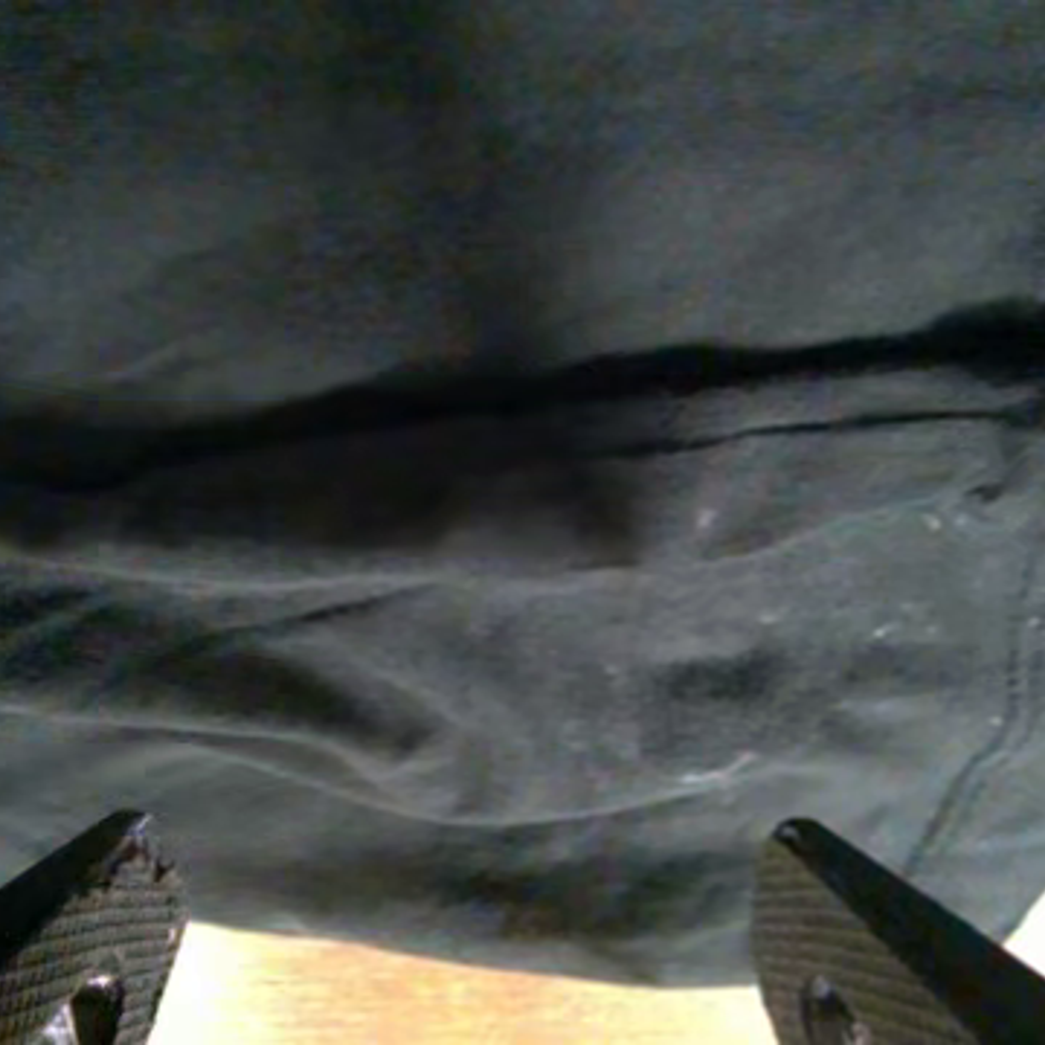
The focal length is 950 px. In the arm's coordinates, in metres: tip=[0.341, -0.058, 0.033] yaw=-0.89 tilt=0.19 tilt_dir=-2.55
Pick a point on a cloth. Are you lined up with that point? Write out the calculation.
Cloth: at (486, 448)
Going straight down, the gripper lands at: (468, 593)
Offset right in the image ≈ 0.002 m
Offset up in the image ≈ 0.024 m
Image right, in the arm's axes = (cos(yaw), sin(yaw)) = (cos(-0.89), sin(-0.89)) = (0.629, -0.777)
Image up, in the arm's axes = (-sin(yaw), cos(yaw)) = (0.777, 0.629)
Move = offset right × image right + offset up × image up = 0.002 × (0.629, -0.777) + 0.024 × (0.777, 0.629) = (0.020, 0.014) m
Target = tip + move = (0.341, -0.058) + (0.020, 0.014) = (0.361, -0.044) m
Distance to move = √(0.020² + 0.014²) = 0.024 m
Lined up (within 0.02 m)? 0.024 ≥ 0.02, so no
